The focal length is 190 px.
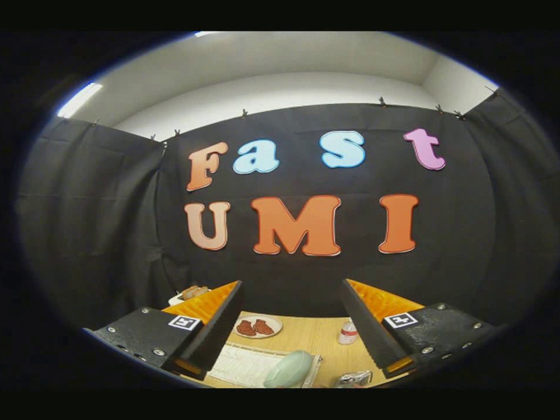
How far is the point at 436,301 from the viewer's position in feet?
1.627

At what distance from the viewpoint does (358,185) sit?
0.648m

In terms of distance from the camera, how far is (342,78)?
951 mm

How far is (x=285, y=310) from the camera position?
2.210 feet

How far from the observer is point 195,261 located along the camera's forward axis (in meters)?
0.829

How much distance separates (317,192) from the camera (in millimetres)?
687

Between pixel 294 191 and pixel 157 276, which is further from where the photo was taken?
pixel 157 276

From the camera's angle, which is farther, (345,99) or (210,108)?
(210,108)

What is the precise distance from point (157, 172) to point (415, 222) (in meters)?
1.293

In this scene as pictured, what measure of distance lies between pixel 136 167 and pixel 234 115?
68.4 cm

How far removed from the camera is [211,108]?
1.093m

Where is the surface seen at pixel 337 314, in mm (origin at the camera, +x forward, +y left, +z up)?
(613, -220, -465)

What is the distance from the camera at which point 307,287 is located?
66.2 cm

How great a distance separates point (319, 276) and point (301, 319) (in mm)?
208

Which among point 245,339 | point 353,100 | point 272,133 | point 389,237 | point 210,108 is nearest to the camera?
point 245,339

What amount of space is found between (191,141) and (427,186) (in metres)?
1.137

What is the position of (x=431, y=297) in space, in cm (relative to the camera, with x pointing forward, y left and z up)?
(50.5, -61.0, -39.9)
